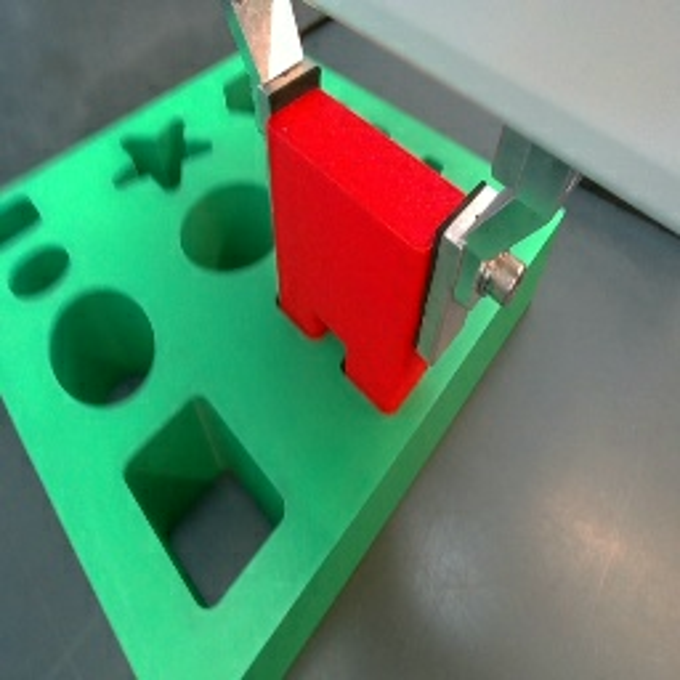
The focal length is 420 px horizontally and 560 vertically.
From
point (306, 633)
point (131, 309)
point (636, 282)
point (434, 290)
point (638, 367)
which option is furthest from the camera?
point (636, 282)

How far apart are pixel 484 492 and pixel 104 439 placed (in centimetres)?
15.7

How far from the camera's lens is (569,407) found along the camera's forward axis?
8.10 inches

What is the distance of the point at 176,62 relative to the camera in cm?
33.8

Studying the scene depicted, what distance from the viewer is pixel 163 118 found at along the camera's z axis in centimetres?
25.2

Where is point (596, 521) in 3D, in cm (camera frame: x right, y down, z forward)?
(11.5, 5.8, 17.9)

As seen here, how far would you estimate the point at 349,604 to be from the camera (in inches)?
6.54

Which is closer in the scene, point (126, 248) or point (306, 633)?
point (306, 633)

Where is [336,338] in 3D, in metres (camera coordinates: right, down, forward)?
(0.002, -0.001, 0.168)

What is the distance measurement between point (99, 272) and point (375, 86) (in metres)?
0.27

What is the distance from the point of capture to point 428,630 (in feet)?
0.53

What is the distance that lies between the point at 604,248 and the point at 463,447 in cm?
15.0

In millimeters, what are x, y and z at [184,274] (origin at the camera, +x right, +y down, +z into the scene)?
(-66, -23, 187)

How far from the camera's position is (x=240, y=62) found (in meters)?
0.30

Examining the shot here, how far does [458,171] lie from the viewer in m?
0.22

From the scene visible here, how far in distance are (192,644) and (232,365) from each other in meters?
0.07

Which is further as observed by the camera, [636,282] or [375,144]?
[636,282]

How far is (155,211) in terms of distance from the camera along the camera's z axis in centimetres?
21.0

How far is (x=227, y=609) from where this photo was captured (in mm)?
120

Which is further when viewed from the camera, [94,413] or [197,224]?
[197,224]

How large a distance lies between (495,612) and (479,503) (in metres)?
0.03

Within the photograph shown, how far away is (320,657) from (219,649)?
57 mm

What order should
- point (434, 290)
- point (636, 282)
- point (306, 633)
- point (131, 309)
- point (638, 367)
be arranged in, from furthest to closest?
point (636, 282)
point (638, 367)
point (131, 309)
point (306, 633)
point (434, 290)
